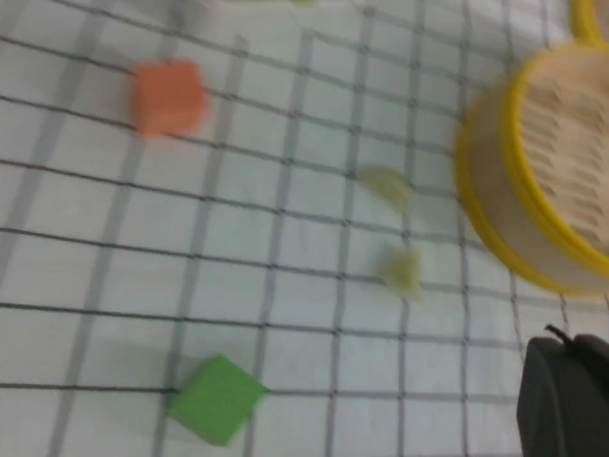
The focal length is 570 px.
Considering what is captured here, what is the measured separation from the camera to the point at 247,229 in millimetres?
359

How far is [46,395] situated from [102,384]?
2.6cm

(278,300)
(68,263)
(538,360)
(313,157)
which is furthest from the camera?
(313,157)

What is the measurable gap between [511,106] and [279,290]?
19.9 centimetres

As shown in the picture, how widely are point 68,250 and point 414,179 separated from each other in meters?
0.237

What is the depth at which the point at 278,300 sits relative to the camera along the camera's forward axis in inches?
13.89

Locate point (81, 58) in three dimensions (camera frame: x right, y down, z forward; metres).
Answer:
(-0.133, -0.102, 0.355)

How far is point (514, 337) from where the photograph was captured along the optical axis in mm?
414

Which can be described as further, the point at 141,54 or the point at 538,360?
the point at 141,54

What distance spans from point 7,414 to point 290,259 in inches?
6.70

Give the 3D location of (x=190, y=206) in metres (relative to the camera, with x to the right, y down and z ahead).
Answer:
(-0.068, -0.013, 0.350)

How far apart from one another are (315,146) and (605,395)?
0.321 m

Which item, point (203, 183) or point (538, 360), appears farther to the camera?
point (203, 183)

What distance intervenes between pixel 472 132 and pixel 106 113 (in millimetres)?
252

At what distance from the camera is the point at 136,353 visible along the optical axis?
0.313 metres

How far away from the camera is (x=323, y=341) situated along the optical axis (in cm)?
35.6

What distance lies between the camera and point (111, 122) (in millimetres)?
348

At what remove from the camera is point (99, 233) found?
32.6 cm

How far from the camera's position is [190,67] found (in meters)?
0.343

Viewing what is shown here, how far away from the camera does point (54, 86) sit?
344mm

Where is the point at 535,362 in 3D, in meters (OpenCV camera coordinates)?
(0.043, 0.025, 0.104)

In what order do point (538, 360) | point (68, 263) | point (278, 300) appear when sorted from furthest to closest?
point (278, 300) → point (68, 263) → point (538, 360)
